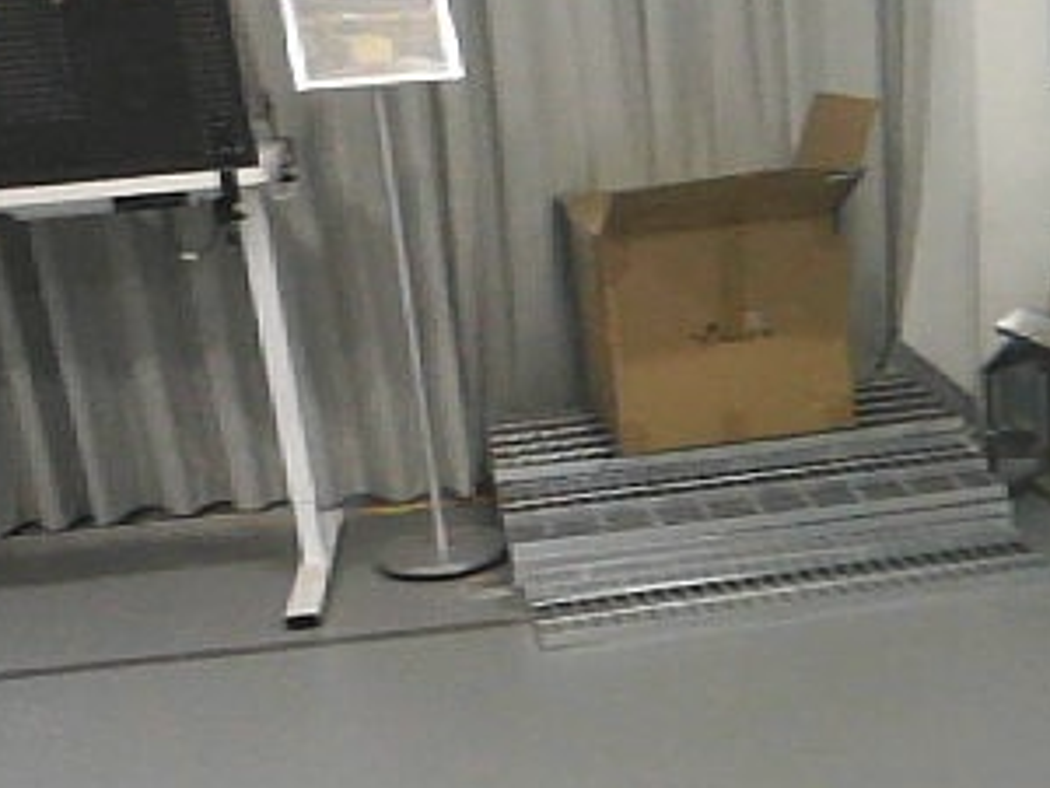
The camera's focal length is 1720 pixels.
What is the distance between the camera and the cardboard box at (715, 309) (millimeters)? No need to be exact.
Maybe 3328 millimeters.
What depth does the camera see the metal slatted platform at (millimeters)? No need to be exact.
It's about 3173 millimeters away.
